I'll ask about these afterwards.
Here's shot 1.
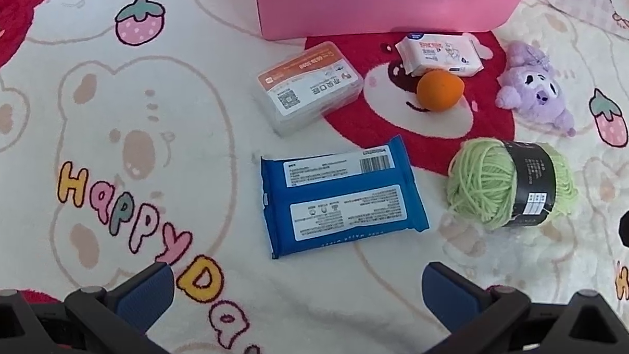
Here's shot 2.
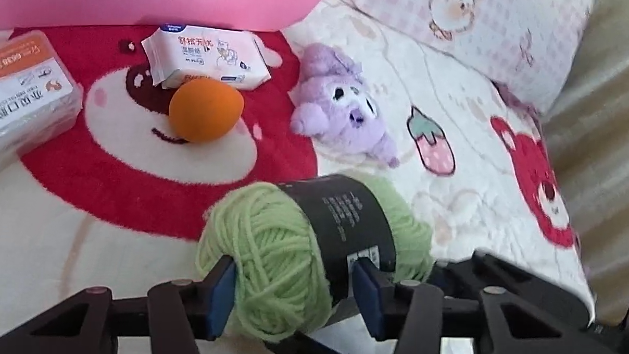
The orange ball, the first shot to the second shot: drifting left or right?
Left.
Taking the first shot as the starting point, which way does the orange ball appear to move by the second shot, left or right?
Left.
